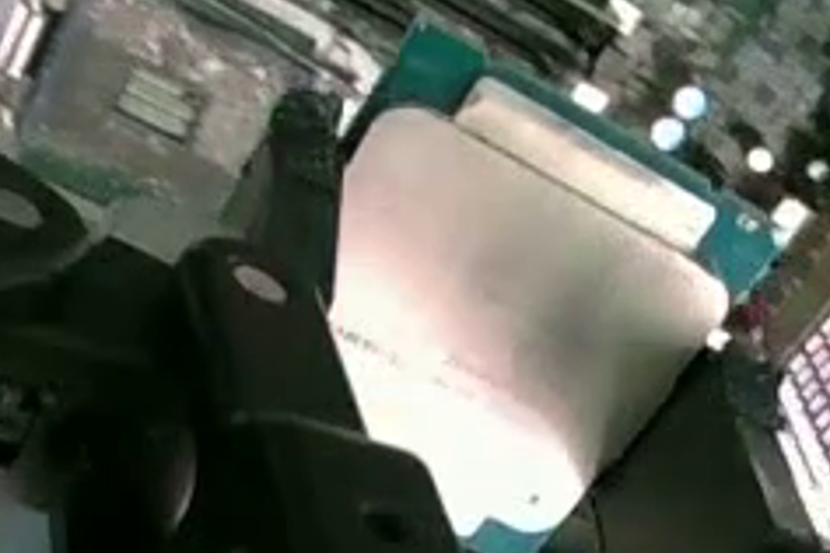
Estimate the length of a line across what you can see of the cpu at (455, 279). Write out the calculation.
Actual span: about 4.0 cm
Edges: (340, 205), (654, 409)
Span in the image = sqrt((654 - 340)^2 + (409 - 205)^2) = 374 px
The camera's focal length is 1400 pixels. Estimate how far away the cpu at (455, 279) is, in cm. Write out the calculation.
Distance = focal length * actual span / span in the image = 1400 * 4.0 / 374 = 15.0 cm
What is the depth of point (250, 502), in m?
0.087
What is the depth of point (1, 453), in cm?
10.3
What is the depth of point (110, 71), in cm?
33.9
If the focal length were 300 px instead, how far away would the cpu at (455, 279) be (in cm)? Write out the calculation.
Distance = focal length * actual span / span in the image = 300 * 4.0 / 374 = 3.2 cm
